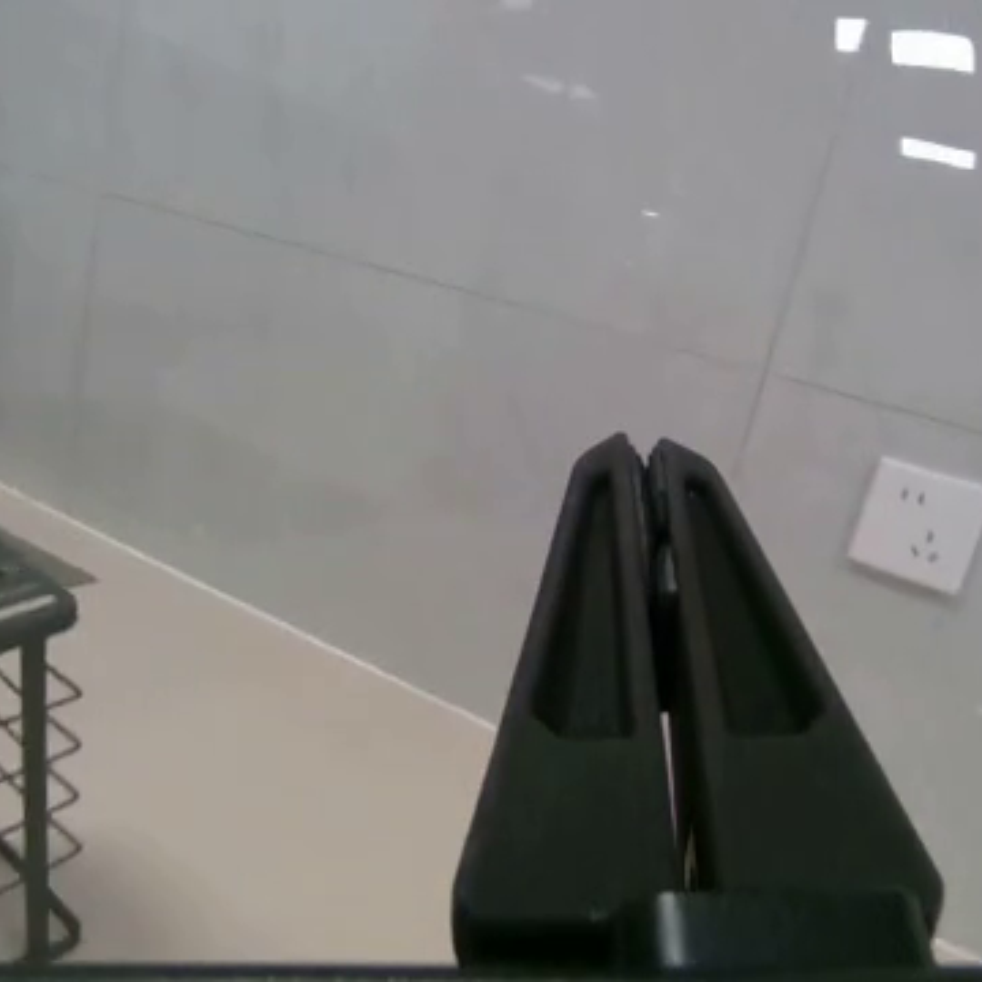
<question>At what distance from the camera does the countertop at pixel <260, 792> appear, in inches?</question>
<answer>~23.6in</answer>
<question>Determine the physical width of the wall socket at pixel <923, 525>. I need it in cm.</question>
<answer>~9.1cm</answer>
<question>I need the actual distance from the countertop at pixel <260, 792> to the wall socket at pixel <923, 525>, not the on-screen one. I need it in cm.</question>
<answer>~51.6cm</answer>
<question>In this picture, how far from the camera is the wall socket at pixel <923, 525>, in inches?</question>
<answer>~26.7in</answer>
